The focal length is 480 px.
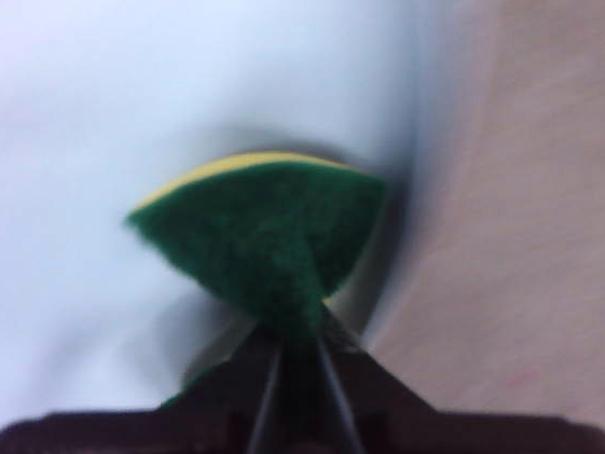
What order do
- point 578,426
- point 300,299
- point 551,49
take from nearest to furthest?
point 578,426 → point 300,299 → point 551,49

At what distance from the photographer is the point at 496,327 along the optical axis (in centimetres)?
30.7

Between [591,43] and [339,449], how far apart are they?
390 mm

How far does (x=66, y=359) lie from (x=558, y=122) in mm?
342

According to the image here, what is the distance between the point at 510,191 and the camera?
325 millimetres

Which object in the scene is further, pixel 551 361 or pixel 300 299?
pixel 551 361

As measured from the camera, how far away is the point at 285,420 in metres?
0.11

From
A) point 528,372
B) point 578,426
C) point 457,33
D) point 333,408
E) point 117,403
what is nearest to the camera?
point 578,426

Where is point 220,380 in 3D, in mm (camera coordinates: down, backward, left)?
(28, -89, 15)

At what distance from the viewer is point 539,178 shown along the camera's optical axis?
0.33 m

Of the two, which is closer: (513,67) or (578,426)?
(578,426)

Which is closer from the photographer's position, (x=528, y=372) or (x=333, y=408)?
(x=333, y=408)

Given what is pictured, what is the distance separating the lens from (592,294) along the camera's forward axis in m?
0.33

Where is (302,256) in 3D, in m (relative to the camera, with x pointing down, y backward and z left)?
(0.009, -0.147, 0.000)

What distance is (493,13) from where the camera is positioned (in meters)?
0.34

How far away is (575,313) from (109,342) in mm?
289

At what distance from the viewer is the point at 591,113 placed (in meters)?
0.35

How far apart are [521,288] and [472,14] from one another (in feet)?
0.62

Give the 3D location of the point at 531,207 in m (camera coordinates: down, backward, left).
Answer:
(-0.013, -0.328, -0.153)

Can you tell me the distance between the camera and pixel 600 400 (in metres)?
0.32

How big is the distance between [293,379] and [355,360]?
0.03 meters

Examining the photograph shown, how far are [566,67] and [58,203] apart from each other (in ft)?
1.14

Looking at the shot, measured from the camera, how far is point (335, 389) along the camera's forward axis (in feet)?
0.28
